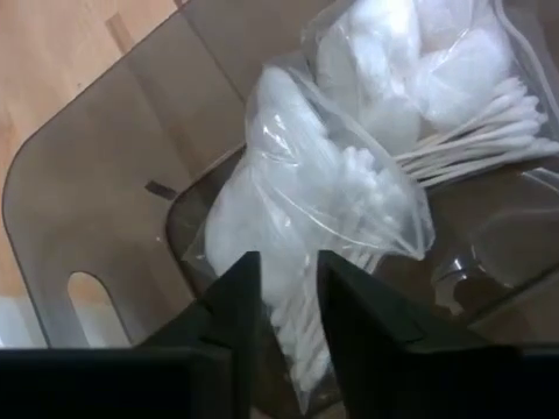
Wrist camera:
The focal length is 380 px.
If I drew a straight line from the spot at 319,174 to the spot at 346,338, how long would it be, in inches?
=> ~2.3 in
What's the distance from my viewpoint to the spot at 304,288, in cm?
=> ~13.0 cm
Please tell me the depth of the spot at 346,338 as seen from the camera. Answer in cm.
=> ~8.3 cm
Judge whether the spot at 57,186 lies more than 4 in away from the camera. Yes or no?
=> yes
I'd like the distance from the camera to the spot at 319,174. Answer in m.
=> ~0.125 m
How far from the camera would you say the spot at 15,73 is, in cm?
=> ~24.4 cm
